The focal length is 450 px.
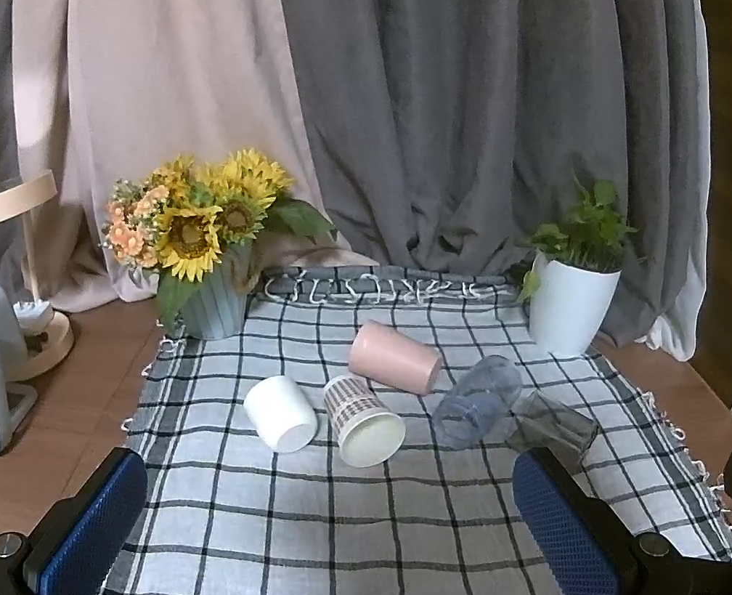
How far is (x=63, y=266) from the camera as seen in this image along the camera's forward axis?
0.726 metres

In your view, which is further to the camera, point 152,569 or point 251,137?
point 251,137

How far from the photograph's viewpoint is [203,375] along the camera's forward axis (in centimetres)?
58.2

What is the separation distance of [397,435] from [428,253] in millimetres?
405

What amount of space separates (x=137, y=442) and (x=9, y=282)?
22.32 inches

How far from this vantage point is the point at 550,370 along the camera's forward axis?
63.1 cm

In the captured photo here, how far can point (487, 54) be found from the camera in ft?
1.891

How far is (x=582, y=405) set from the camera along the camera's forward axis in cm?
55.9

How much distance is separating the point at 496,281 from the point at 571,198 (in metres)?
0.213

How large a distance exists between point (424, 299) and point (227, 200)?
39.7 cm

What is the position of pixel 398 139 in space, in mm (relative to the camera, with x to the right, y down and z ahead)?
(53, -247, 670)

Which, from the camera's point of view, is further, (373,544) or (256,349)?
(256,349)

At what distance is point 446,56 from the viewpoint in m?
0.618

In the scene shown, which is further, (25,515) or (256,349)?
(256,349)

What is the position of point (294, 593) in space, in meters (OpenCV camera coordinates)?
(-0.057, 0.253, 0.318)

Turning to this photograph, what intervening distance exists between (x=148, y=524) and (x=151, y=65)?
2.075ft

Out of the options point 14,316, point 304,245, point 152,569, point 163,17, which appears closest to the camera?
point 152,569

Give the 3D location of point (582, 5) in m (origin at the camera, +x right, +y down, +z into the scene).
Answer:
(0.340, -0.450, 0.519)

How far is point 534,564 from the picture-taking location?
1.141 feet

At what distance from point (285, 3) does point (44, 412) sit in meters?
0.720

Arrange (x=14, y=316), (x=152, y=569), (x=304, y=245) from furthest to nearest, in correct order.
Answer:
(x=304, y=245) > (x=14, y=316) > (x=152, y=569)

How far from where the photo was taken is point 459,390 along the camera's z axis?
492 mm

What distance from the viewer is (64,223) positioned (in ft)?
2.288
